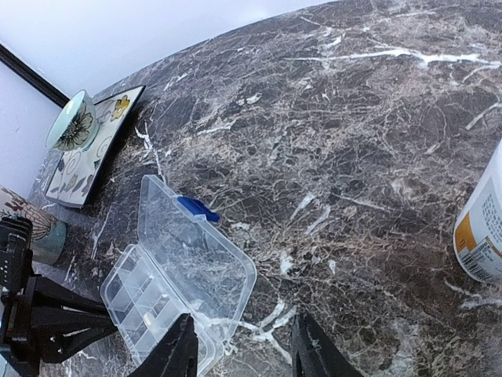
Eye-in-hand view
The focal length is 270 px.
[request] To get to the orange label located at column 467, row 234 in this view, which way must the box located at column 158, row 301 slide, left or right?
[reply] right
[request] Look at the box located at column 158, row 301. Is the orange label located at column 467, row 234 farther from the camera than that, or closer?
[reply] closer
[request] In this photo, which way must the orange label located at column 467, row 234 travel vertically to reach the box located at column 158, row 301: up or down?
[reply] down
